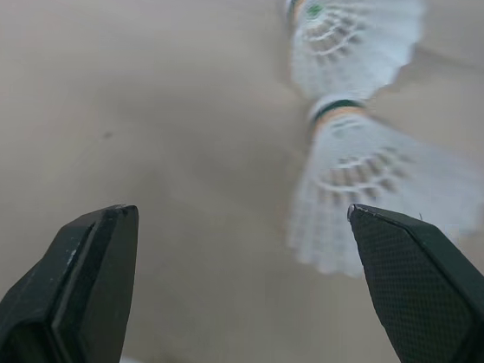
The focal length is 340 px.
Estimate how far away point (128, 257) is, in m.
0.087
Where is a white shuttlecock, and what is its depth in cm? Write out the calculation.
Pixel: (357, 27)
Edges: (291, 37), (419, 37)
Size in pixels = 419 - 291 = 128 px
True size ≈ 6.4 cm
Distance from the camera = focal length * true size / size in pixels = 340 * 6.4 / 128 = 17.0 cm
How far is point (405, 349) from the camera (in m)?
0.074
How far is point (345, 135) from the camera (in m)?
0.156
